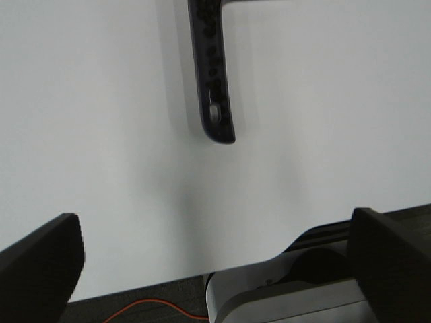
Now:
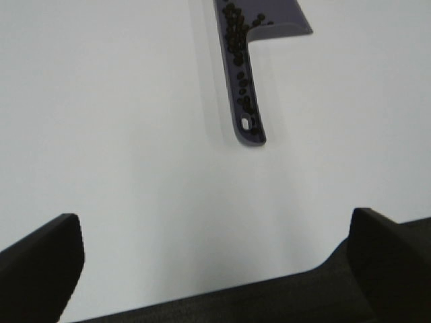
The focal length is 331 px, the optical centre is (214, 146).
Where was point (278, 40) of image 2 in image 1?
[258, 0]
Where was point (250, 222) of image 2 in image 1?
[214, 217]
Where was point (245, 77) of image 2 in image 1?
[216, 54]
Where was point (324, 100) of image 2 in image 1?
[302, 84]
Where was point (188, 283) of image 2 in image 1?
[153, 275]
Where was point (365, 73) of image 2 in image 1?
[351, 50]
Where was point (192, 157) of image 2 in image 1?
[155, 149]
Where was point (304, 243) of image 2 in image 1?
[263, 237]
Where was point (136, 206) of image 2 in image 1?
[97, 203]
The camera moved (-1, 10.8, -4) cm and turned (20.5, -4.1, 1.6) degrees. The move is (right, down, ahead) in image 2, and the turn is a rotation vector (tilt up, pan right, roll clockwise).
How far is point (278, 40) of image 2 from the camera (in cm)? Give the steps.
Same point in image 1: (258, 0)
Lens distortion: small
Without the rotation = (258, 0) rotated by (-20.5, 4.1, -1.6) degrees = (276, 125)
Disparity in y = 125 − 40 = 85 px
Pixels from centre = 125 − 146 = -21 px
Depth = (focal length × move down − pixels from centre × move ahead) ÷ disparity = (331 × 10.8 − (-21) × (-4)) ÷ 85 = (3574.8 − 84) ÷ 85 = 3490.8 ÷ 85 = 41.1 cm
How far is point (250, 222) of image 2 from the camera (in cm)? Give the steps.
Same point in image 1: (214, 217)
Lens distortion: small
Without the rotation = (214, 217) rotated by (-20.5, 4.1, -1.6) degrees = (244, 358)
Disparity in y = 358 − 222 = 136 px
Pixels from centre = 358 − 146 = 212 px
Depth = (focal length × move down − pixels from centre × move ahead) ÷ disparity = (331 × 10.8 − 212 × (-4)) ÷ 136 = (3574.8 − (-848)) ÷ 136 = 4422.8 ÷ 136 = 32.5 cm
